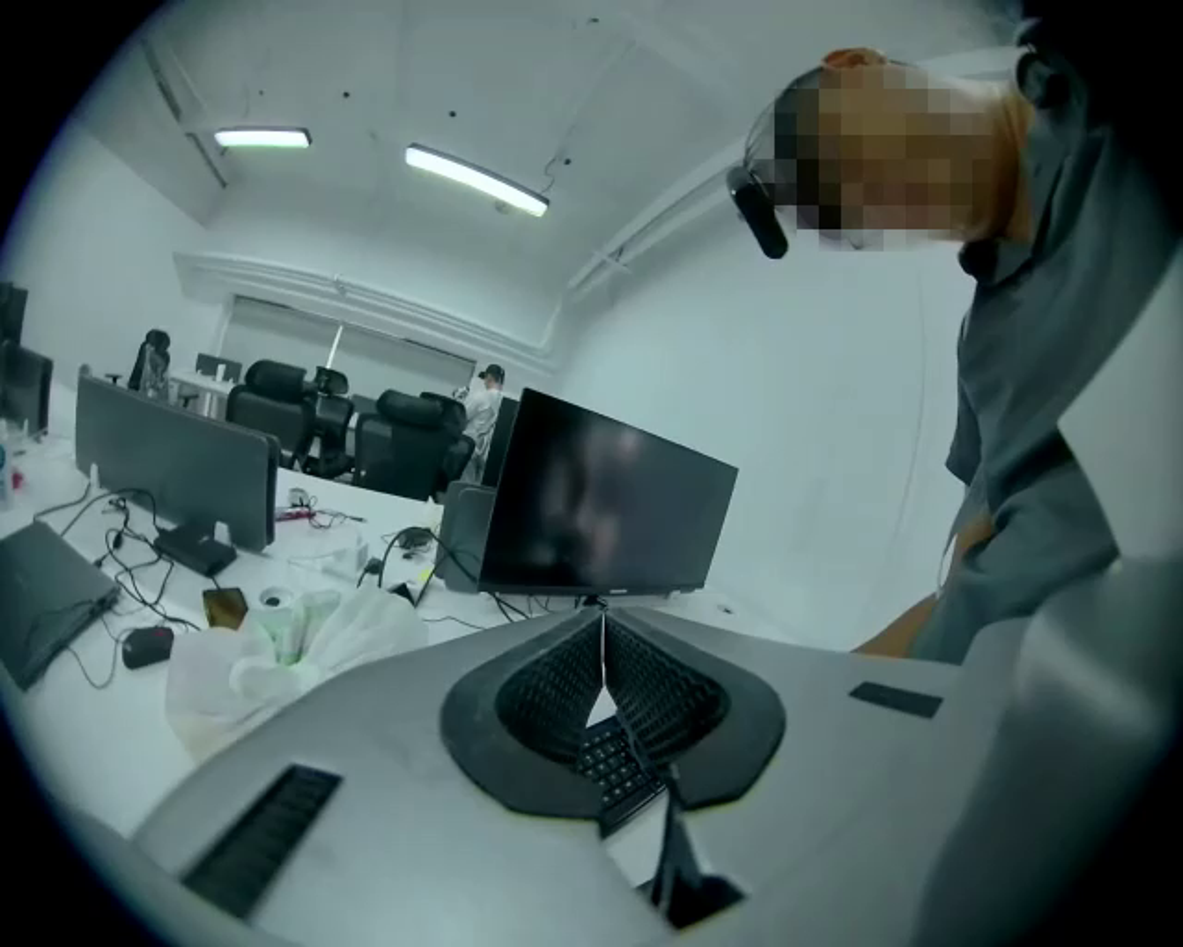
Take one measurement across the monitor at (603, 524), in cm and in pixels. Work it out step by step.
Physical size: about 35.6 cm
Edges: (585, 593), (631, 427)
Apparent size = sqrt((631 - 585)^2 + (593 - 427)^2) = 172 px
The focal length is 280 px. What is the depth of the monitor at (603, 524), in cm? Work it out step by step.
Depth = focal length * physical size / apparent size = 280 * 35.6 / 172 = 58.0 cm
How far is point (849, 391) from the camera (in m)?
0.773
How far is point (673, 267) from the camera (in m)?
1.862
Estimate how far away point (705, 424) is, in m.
1.338
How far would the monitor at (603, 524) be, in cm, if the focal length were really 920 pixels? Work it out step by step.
Depth = focal length * physical size / apparent size = 920 * 35.6 / 172 = 190.4 cm
